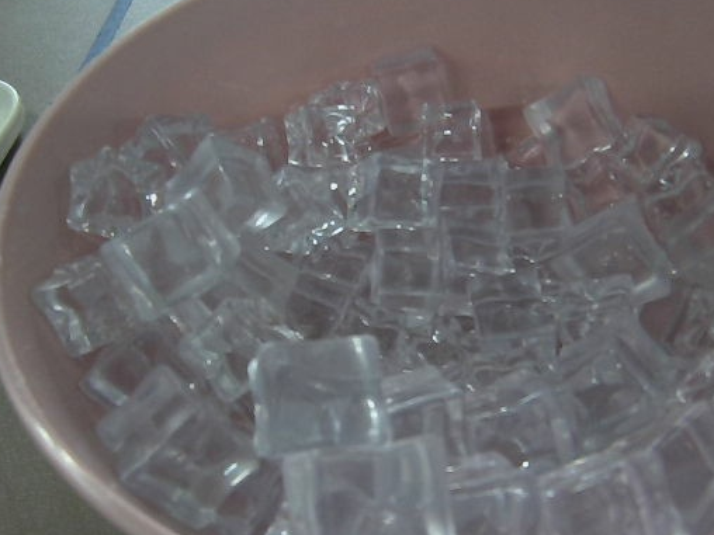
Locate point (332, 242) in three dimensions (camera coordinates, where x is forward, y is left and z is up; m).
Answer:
(0.192, 0.007, 0.007)

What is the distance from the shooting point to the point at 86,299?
14.8 cm

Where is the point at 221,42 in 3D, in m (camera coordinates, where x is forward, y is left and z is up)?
(0.206, 0.042, 0.070)

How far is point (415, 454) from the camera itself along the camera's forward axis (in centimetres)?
11.6

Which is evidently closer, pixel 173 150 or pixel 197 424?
pixel 197 424

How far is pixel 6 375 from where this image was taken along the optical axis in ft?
0.39

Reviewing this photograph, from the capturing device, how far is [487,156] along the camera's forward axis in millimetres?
218

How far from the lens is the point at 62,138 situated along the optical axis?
0.17 meters

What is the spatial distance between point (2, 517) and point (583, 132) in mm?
223

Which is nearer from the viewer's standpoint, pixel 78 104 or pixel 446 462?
pixel 446 462

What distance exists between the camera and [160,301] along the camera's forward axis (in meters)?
0.16

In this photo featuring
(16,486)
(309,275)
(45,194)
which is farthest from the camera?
(16,486)

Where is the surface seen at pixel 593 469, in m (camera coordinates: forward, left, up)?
(0.123, -0.045, -0.039)

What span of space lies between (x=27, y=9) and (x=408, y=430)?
40.0 cm

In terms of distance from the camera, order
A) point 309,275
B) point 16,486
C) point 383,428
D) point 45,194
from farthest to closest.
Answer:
point 16,486 → point 309,275 → point 45,194 → point 383,428

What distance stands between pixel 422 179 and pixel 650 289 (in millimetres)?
71

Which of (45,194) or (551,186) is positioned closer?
(45,194)

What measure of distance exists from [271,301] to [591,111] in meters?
0.12

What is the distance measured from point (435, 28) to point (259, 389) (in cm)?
14.9

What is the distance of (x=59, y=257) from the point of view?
160 millimetres

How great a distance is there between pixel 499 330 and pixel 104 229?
0.357 ft

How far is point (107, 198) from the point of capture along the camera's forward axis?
0.17 meters

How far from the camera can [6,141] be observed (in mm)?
317
